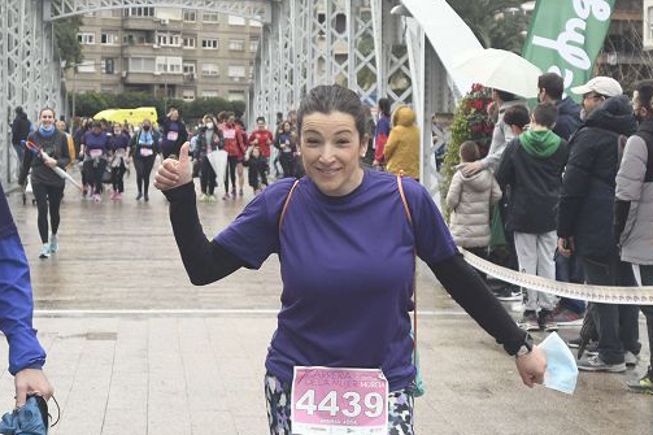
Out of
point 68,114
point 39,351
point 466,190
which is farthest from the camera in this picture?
point 68,114

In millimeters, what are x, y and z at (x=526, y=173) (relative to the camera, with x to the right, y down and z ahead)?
(1651, -366, 11539)

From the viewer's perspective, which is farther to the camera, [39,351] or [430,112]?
[430,112]

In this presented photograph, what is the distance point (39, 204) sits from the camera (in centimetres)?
1718

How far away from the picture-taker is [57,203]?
17.7 metres

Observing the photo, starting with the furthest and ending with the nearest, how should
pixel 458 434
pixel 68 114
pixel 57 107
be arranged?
1. pixel 68 114
2. pixel 57 107
3. pixel 458 434

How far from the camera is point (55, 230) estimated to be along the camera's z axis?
17.6m

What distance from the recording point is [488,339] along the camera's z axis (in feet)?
36.7

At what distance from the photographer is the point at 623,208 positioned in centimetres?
928

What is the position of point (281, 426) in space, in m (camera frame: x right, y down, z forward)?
(-0.13, 0.60, 4.00)

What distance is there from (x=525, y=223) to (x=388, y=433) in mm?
7957

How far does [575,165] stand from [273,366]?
6.17m

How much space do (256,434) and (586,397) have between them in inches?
92.1

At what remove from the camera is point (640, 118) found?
9.68 meters

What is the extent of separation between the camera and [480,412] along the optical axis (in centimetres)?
831

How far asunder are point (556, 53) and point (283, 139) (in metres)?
17.9

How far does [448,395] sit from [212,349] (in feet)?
7.62

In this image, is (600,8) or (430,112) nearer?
(600,8)

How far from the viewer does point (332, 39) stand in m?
34.0

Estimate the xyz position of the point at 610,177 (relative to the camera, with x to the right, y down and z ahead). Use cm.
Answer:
(200, -29, 985)

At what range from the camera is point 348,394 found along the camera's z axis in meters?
3.88

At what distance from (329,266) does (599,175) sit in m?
6.23

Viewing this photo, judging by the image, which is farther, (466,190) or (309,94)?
(466,190)
